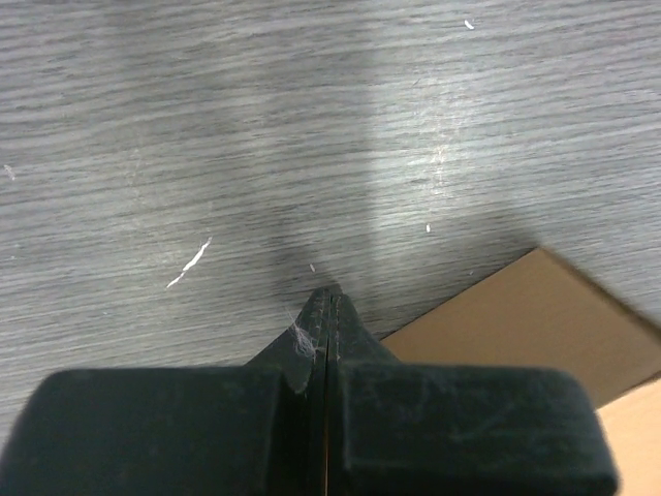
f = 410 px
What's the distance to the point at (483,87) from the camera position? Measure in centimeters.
12.1 centimetres from the camera.
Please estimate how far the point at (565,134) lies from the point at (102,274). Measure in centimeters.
Estimated: 16.0 centimetres.
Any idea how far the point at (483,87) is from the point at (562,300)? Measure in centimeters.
About 7.4 centimetres apart.
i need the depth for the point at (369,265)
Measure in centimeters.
Roughly 14.6 centimetres.
